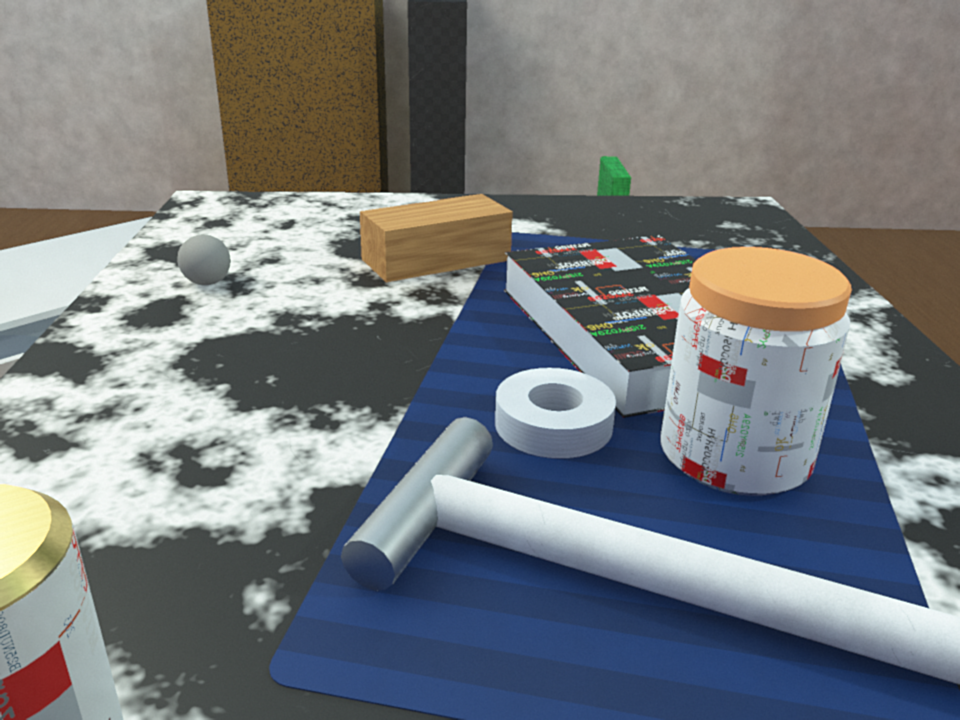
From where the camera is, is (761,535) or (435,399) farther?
(435,399)

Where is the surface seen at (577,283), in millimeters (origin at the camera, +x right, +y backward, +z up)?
(69, -604, 55)

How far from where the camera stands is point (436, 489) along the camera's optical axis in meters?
0.401

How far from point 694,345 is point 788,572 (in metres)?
0.119

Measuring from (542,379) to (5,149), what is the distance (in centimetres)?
321.0

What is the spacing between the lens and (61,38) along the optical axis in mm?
2895

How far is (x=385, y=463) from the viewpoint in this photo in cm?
46.0

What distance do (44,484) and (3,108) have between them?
3109 millimetres

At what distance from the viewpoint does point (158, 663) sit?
1.108ft

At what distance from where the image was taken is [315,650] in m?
0.344

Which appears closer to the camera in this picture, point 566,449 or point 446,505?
point 446,505

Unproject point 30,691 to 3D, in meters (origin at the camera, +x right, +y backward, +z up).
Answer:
(-0.106, -0.200, -0.078)

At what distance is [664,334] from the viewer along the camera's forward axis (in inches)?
21.04

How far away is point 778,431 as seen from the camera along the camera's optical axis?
416mm

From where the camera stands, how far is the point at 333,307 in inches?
25.13

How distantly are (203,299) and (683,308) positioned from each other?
0.382 meters

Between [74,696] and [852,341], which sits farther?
[852,341]
